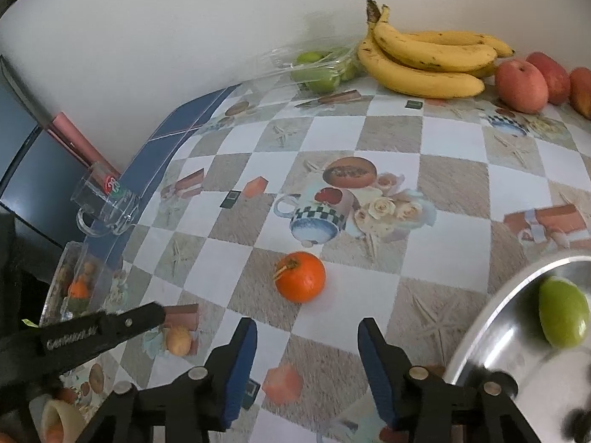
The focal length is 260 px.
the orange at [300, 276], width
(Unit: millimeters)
about 36 mm

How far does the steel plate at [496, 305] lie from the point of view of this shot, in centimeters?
about 11.6 cm

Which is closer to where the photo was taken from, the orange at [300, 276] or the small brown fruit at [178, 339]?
the orange

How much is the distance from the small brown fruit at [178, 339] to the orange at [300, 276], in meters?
about 0.135 m

